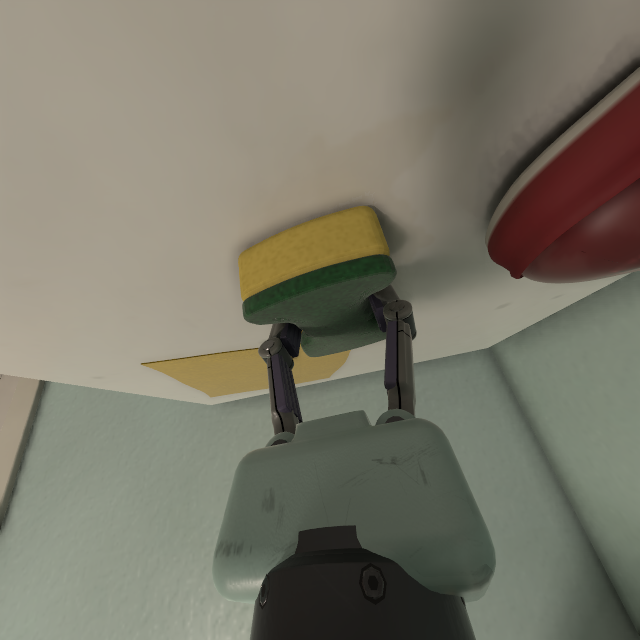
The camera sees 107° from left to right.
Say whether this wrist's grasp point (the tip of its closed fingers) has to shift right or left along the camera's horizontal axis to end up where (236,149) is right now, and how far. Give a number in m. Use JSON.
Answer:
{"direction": "left", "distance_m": 0.032}

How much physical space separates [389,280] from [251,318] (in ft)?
0.190

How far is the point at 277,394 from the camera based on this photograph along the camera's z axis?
86 mm

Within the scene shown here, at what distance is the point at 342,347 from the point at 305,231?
0.089 metres

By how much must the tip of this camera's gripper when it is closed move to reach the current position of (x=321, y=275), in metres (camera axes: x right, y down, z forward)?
(-0.006, -0.011, -0.045)

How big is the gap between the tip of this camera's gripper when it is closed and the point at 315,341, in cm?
2.5

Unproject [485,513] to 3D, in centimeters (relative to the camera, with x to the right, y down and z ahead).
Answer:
(27.2, 31.8, 38.4)

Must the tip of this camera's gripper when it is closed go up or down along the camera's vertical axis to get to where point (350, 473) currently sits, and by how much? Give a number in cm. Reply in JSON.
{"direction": "down", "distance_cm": 3.7}

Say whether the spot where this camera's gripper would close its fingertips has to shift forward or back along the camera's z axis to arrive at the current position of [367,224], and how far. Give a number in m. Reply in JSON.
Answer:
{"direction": "back", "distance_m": 0.040}

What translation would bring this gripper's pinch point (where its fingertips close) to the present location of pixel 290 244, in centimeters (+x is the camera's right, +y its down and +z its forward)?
(-1.9, -2.5, -3.6)

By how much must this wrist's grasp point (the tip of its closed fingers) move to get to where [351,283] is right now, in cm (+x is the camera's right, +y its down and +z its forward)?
(0.5, -0.8, -4.3)

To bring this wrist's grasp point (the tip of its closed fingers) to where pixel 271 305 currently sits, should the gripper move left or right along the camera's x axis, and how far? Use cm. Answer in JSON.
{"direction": "left", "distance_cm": 2.6}

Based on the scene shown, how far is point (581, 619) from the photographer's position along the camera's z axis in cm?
32.9

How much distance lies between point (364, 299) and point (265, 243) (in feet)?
0.165

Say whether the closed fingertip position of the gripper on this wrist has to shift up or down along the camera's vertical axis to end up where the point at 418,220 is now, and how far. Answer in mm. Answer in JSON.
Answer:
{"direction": "up", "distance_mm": 42}

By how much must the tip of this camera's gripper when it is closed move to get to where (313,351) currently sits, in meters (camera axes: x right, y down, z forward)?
(-0.011, 0.027, 0.030)

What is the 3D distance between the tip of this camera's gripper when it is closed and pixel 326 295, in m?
0.038

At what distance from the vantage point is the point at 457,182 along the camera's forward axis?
0.095m

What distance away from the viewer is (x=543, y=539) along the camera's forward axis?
36.6 cm

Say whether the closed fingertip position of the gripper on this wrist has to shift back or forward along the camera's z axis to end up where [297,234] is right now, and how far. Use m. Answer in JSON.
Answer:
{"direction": "back", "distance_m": 0.036}
